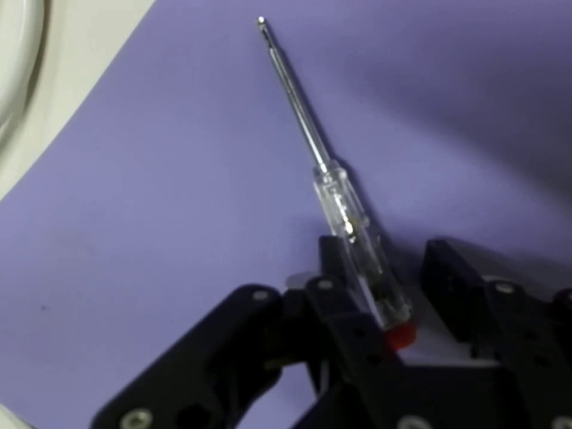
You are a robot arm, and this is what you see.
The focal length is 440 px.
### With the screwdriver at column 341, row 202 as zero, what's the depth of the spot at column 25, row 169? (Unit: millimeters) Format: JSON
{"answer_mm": 40}

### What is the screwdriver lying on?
The screwdriver is lying on a flat purple surface.

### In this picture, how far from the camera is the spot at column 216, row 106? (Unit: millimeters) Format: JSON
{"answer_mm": 184}

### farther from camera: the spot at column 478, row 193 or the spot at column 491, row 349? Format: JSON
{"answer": "spot at column 478, row 193"}

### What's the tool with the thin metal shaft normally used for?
It's normally used for turning screws, and this type often doubles as a voltage tester.

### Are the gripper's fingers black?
Yes, they're black.

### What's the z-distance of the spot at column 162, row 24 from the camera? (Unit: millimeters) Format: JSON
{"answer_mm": 187}

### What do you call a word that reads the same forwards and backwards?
A palindrome

